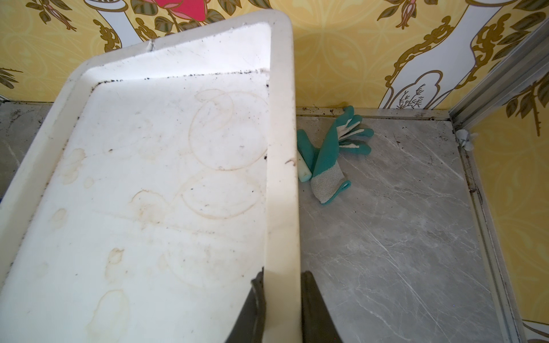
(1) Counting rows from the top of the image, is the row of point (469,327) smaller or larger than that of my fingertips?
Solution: The row number is larger for point (469,327).
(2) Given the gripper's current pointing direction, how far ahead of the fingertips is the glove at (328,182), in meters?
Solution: 0.256 m ahead.
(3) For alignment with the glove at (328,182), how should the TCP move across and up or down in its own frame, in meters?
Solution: It's 0.091 m right and 0.092 m down.
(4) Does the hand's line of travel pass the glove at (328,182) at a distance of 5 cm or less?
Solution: nope
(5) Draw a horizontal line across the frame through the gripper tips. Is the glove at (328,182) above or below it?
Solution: The glove at (328,182) appears above the gripper tips in the frame.
